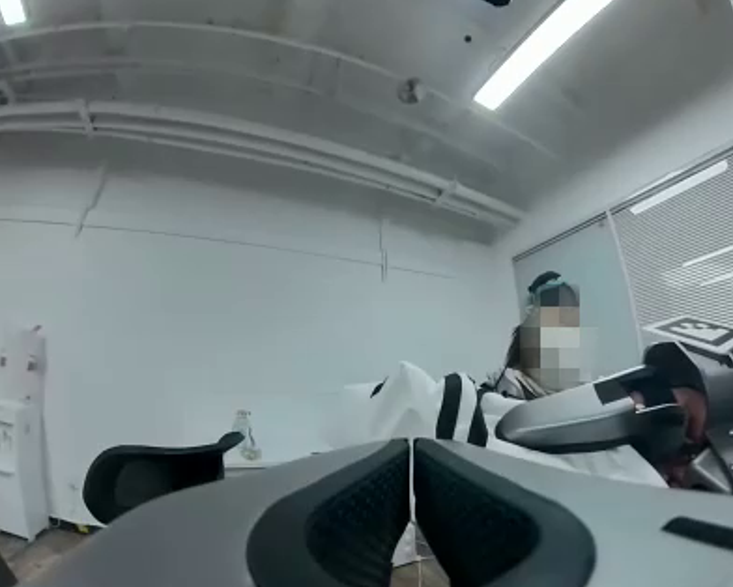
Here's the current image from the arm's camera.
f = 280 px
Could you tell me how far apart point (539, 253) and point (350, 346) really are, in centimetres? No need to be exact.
about 199 cm
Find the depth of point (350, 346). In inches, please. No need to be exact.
about 85 in
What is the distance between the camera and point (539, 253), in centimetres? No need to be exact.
about 241 cm
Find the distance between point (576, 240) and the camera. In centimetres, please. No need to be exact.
about 204 cm
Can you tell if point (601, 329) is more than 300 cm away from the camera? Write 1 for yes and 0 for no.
0
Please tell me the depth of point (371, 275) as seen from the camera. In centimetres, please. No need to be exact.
about 243 cm
